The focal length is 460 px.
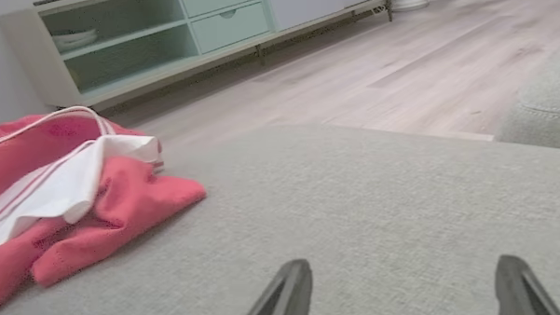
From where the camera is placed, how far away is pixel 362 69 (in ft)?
7.025

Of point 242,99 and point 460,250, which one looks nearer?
point 460,250

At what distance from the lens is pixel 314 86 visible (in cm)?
206.6

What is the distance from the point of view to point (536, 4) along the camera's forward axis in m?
2.614

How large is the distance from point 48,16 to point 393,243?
7.160 feet

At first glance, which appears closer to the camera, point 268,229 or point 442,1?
point 268,229

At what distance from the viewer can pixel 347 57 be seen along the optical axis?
2.425 meters

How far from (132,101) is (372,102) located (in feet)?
4.611

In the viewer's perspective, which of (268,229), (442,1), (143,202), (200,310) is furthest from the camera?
(442,1)

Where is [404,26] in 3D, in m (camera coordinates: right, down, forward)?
(0.751, -0.793, 2.835)

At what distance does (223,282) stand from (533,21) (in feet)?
8.240

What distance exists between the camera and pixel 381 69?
6.773 feet

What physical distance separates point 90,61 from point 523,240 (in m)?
2.245

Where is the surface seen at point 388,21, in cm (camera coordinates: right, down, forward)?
(70.1, -88.0, 307.6)

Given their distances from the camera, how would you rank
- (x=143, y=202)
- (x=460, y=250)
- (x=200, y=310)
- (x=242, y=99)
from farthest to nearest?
(x=242, y=99)
(x=143, y=202)
(x=200, y=310)
(x=460, y=250)

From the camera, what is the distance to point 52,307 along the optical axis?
26.9 centimetres

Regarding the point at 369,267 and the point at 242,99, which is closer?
the point at 369,267

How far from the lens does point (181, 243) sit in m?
0.287

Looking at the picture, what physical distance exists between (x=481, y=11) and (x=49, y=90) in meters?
2.281

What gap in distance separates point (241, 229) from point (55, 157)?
19.8cm

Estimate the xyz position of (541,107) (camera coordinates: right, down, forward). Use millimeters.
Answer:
(268, -57, 443)

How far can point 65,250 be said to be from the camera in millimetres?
296

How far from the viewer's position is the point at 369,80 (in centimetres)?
194.6
